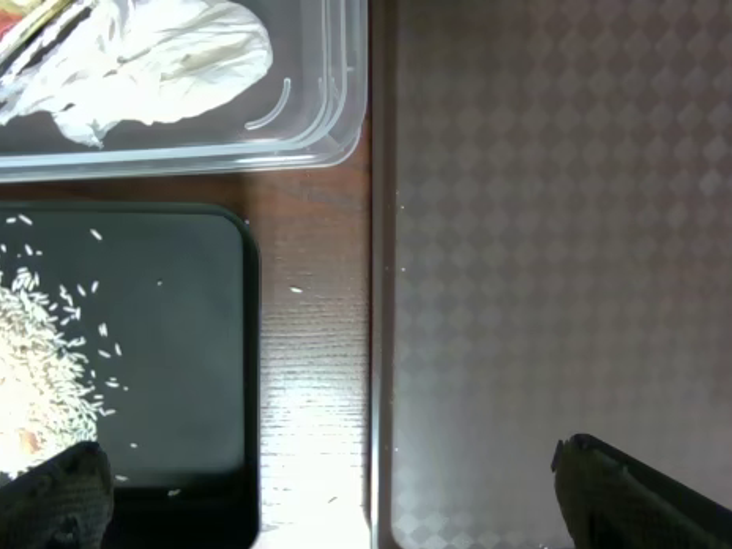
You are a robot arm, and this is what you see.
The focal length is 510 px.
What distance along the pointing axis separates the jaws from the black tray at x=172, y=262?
Approx. 16.8 centimeters.
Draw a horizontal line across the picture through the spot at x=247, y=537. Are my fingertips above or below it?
Above.
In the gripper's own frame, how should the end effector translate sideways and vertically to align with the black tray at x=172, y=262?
Left by 7.9 centimeters, then down by 3.2 centimeters.
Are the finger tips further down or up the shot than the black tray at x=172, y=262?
Down.
